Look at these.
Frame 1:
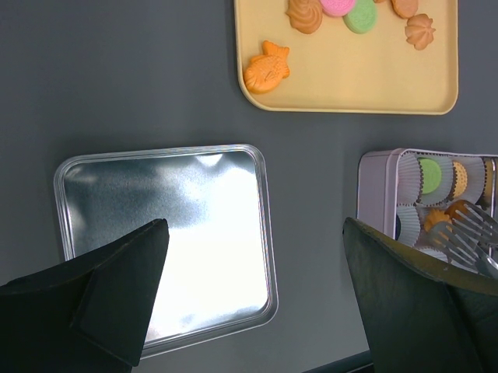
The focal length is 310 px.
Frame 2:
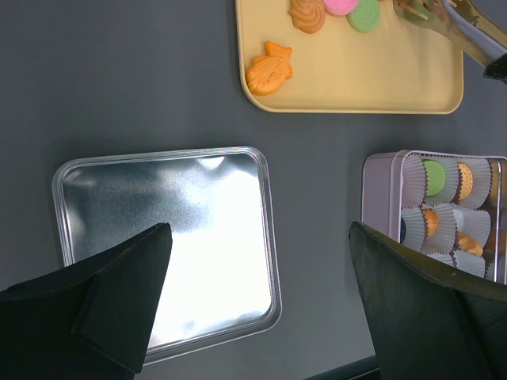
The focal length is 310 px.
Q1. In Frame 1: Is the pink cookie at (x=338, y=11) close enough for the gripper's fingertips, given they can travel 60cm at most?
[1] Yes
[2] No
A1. 1

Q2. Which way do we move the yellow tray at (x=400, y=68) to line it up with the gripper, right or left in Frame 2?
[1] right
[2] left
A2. 2

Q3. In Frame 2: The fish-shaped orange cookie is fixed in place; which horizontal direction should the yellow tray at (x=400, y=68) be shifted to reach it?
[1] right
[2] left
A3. 2

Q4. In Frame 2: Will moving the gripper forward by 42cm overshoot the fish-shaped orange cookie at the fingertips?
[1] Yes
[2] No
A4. 1

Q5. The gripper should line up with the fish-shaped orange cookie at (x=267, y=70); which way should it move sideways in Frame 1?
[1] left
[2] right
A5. 2

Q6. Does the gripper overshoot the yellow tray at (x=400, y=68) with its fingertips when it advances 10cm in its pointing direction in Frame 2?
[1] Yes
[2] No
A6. 2

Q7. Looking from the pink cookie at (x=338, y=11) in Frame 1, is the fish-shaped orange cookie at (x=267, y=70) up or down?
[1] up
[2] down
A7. 2

